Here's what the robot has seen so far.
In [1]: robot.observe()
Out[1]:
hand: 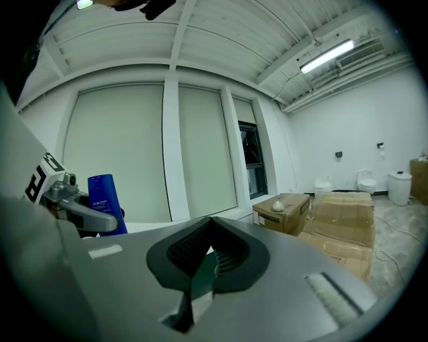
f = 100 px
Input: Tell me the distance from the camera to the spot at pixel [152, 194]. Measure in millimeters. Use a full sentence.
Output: Measured from the camera, the spot at pixel [152, 194] is 1059 millimeters away.
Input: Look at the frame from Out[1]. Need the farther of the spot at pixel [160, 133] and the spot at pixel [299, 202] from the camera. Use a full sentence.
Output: Of the spot at pixel [160, 133] and the spot at pixel [299, 202], the camera is farther from the spot at pixel [160, 133].
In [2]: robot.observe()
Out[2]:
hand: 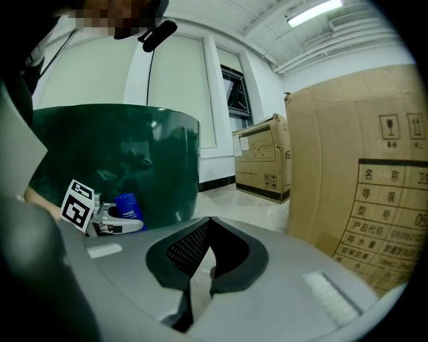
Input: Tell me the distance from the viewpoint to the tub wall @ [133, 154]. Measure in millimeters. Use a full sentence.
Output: The photo places the tub wall @ [133, 154] at a depth of 251 millimeters.
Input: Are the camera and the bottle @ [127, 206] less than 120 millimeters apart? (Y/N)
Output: N
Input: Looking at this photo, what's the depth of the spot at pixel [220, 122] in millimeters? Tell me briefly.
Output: The depth of the spot at pixel [220, 122] is 1078 millimeters.
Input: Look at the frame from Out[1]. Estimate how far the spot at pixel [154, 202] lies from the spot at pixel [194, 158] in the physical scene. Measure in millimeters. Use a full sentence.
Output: The vector from the spot at pixel [194, 158] to the spot at pixel [154, 202] has a length of 742 millimeters.
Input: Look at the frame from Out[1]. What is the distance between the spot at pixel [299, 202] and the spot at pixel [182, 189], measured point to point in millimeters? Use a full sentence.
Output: Measured point to point, the spot at pixel [299, 202] and the spot at pixel [182, 189] are 1331 millimeters apart.
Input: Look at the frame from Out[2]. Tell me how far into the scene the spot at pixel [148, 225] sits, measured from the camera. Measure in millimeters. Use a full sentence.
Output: Looking through the camera, the spot at pixel [148, 225] is about 305 millimeters away.
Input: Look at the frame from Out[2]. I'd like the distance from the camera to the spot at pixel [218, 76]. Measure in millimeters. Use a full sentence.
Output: Seen from the camera, the spot at pixel [218, 76] lies at a depth of 1001 millimeters.
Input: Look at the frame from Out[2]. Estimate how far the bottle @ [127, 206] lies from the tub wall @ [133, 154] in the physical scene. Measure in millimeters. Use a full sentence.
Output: A straight line from the tub wall @ [133, 154] to the bottle @ [127, 206] would be 147 millimeters long.
